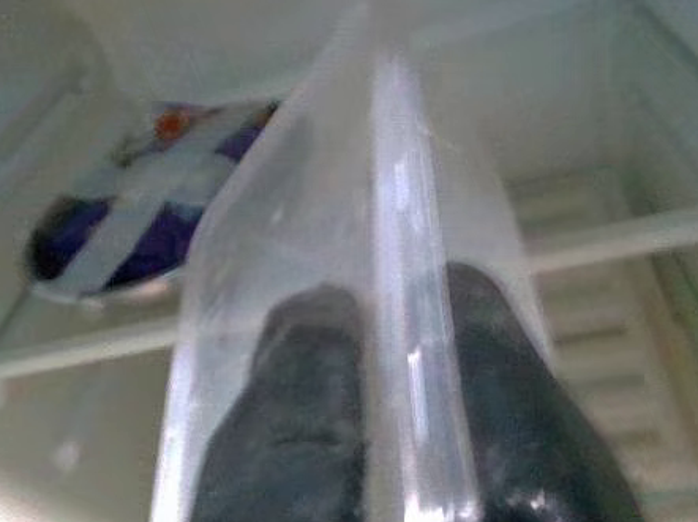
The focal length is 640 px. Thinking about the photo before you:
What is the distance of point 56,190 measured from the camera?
1.229ft

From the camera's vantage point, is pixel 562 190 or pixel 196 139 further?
pixel 562 190

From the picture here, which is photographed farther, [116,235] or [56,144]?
[56,144]

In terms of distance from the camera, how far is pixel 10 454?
0.32 meters

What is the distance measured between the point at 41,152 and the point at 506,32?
11.61 inches

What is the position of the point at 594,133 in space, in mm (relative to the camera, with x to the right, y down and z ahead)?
(170, -89, 440)

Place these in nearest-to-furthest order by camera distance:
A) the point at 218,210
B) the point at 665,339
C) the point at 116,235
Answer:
the point at 218,210 → the point at 116,235 → the point at 665,339

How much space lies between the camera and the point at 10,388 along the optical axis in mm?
323

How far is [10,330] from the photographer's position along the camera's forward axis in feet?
1.05

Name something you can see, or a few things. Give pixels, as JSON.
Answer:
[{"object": "shelf", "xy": [656, 226]}]

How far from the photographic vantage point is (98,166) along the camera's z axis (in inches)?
14.24

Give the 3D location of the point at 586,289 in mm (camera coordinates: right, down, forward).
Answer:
(148, 18, 397)

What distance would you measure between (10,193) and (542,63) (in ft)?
1.09

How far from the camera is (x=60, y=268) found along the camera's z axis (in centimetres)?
28.7

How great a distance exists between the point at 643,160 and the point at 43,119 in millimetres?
377

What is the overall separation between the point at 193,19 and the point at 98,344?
25.7 centimetres

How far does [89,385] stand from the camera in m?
0.38

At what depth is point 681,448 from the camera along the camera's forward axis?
0.31 m
